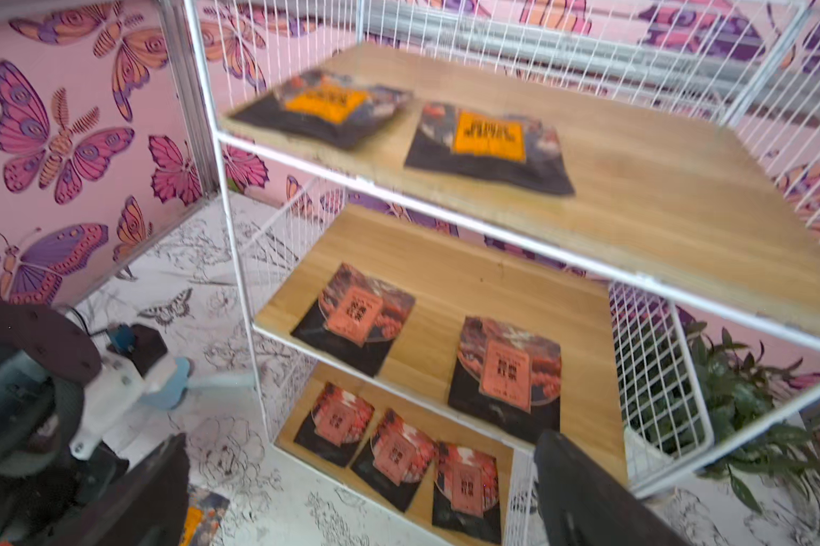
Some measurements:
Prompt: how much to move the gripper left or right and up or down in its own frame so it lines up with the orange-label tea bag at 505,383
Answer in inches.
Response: 4.3 right, then 4.7 down

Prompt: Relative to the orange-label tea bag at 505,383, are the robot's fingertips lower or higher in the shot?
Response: lower

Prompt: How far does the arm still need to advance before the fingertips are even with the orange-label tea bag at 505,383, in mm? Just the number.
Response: 144

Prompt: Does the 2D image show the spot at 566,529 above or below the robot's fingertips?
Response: below

